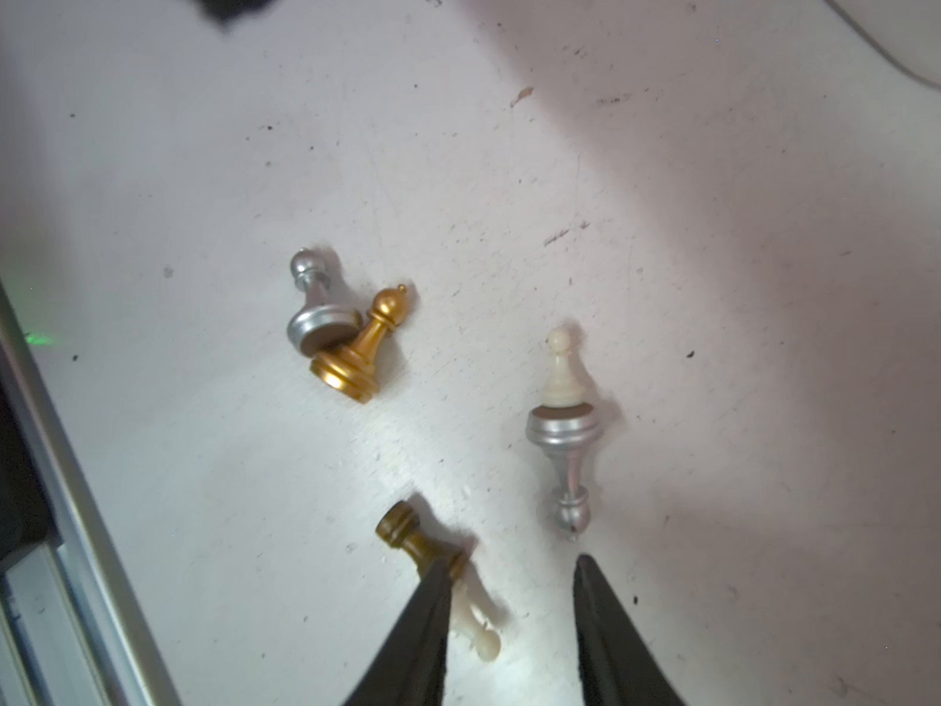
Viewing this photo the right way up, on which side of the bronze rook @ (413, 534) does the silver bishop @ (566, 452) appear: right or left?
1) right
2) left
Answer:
1)
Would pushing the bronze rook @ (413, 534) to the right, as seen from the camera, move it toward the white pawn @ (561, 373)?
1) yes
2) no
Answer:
1)
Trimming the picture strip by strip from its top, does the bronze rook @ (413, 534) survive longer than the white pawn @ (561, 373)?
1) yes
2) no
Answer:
1)
